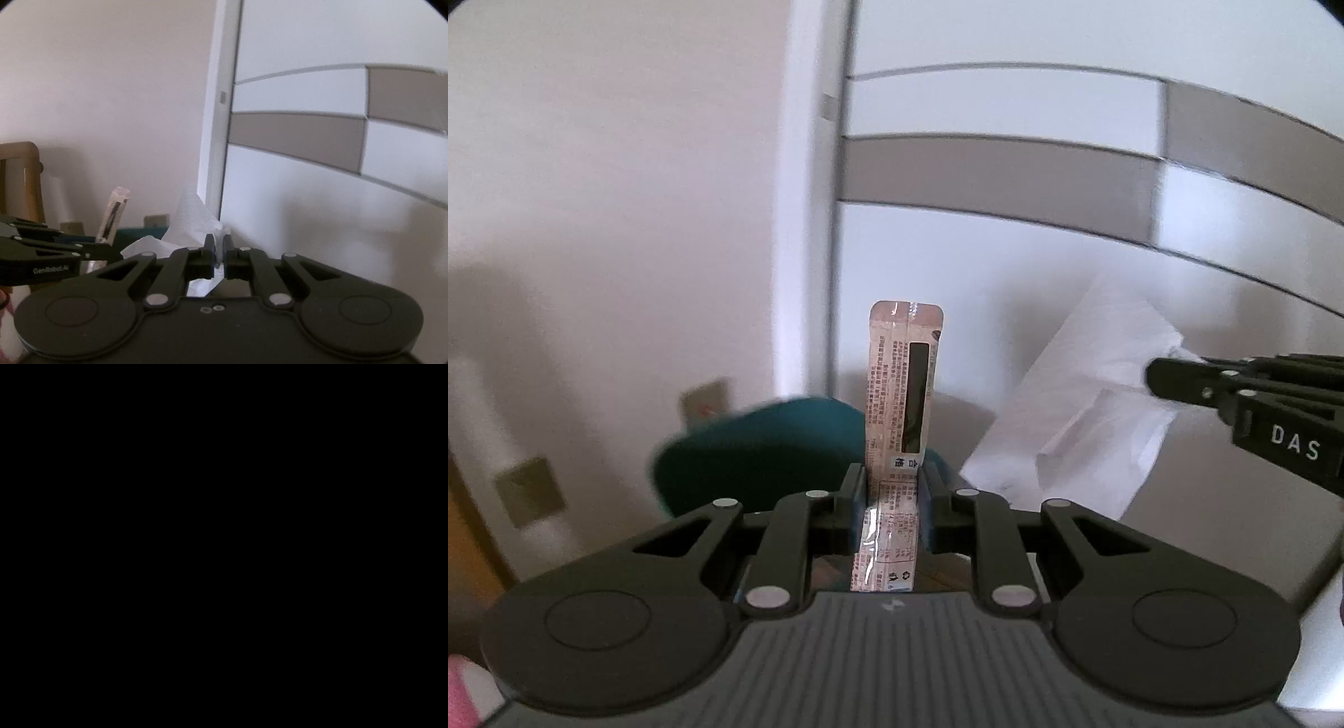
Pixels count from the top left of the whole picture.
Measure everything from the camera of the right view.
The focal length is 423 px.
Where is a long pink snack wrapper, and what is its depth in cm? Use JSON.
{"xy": [905, 387], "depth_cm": 11.9}
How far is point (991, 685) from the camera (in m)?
0.043
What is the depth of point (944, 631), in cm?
5.5
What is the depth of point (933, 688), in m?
0.044
